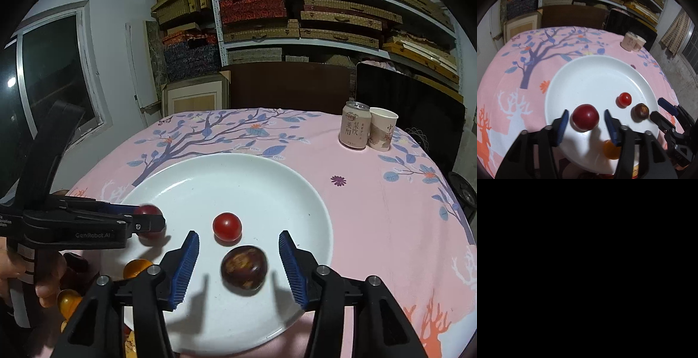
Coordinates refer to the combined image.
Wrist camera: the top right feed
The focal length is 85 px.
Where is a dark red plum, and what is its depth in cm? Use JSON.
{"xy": [585, 118], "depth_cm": 10.8}
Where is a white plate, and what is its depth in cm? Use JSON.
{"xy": [587, 71], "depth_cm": 19.6}
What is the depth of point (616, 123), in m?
0.083
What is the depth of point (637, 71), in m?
0.209
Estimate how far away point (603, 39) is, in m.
0.349
